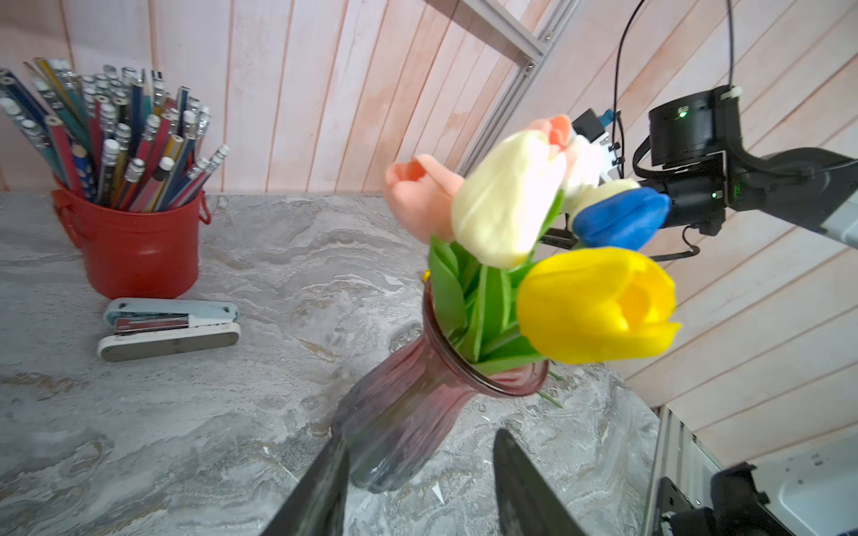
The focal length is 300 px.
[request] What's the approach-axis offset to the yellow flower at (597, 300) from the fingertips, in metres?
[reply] 0.006
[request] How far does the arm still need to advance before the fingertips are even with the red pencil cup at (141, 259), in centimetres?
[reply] 18.8
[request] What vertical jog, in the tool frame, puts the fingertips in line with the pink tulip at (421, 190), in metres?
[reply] up 0.061
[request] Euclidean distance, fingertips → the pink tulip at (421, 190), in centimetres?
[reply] 8.7
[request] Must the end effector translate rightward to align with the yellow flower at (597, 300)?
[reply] Yep.
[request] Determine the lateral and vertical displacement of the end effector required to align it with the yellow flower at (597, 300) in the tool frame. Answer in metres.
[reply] right 0.047, up 0.046
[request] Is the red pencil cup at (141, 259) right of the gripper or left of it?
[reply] left
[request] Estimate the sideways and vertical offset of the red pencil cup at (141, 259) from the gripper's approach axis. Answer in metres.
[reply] left 0.255, down 0.024
